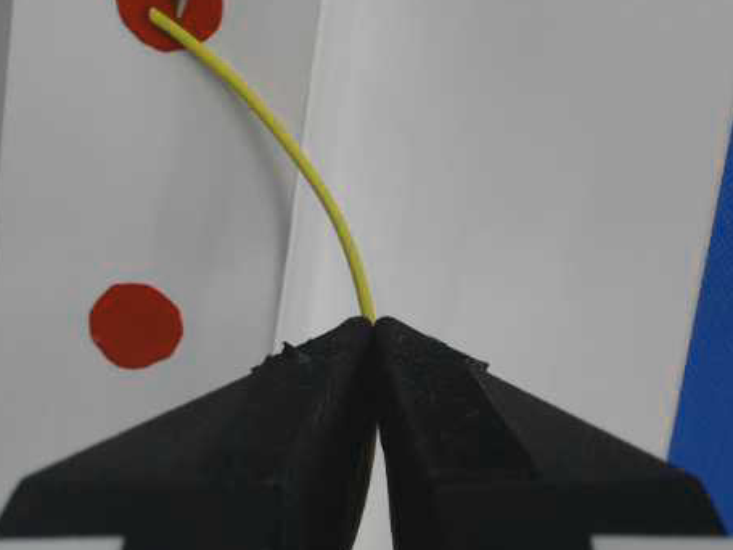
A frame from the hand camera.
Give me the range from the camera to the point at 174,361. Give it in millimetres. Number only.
192
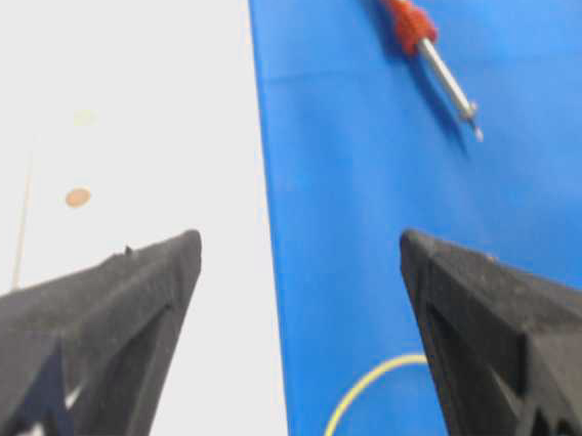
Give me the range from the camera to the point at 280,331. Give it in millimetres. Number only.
376
